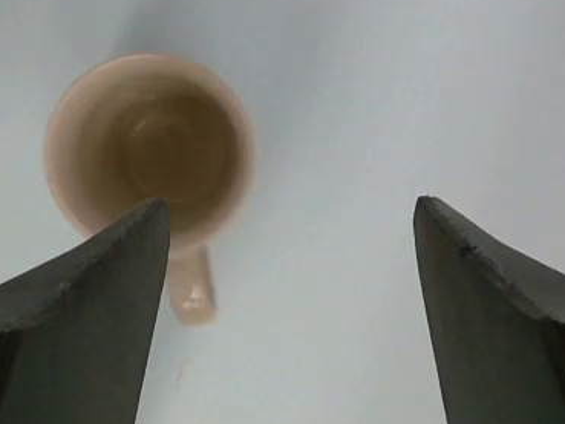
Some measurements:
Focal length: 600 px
> The beige cup right of the gripper?
1) No
2) Yes
1
> Is the gripper going to be short of the beige cup even after moving 10 centimetres in the direction it points?
1) Yes
2) No
1
